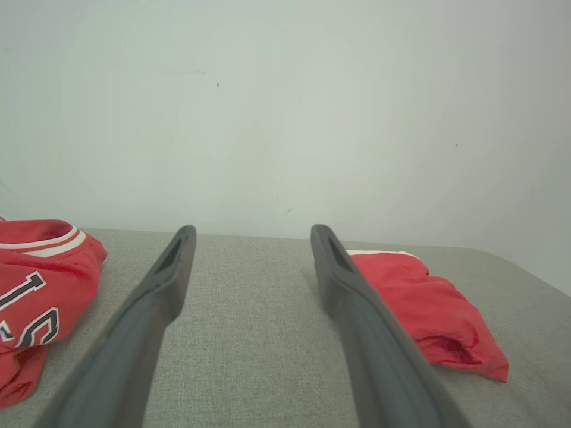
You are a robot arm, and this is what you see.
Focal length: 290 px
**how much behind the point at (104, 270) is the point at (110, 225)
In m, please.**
about 0.261 metres

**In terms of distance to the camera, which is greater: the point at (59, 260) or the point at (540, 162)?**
the point at (540, 162)

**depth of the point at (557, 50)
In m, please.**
about 0.721 metres

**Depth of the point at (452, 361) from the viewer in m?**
about 0.276 metres

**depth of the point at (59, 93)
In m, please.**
about 0.496 metres

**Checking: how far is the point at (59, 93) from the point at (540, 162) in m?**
about 1.138 metres

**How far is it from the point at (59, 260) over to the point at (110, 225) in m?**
about 0.405 metres

